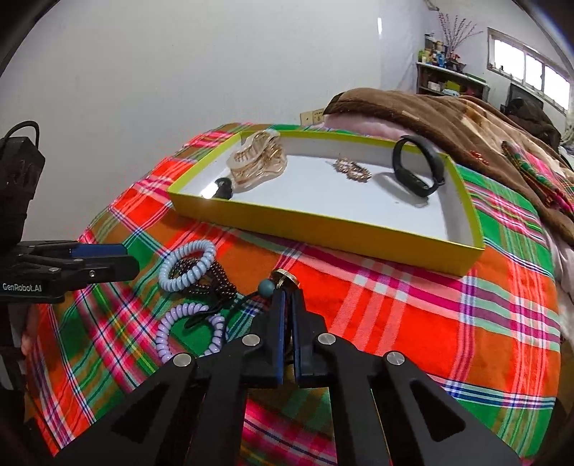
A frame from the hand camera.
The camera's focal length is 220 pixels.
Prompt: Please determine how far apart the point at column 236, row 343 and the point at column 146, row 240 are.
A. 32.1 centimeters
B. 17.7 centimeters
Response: B.

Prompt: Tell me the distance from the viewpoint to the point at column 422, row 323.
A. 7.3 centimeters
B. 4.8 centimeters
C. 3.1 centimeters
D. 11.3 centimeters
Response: D.

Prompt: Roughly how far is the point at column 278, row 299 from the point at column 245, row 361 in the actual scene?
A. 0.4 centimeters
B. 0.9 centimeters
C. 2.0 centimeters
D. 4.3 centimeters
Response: D.

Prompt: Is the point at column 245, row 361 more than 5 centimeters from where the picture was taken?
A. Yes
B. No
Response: A.

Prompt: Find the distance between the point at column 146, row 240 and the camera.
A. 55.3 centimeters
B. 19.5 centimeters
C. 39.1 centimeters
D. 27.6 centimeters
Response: B.

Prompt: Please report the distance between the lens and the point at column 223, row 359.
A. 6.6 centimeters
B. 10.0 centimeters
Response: A.

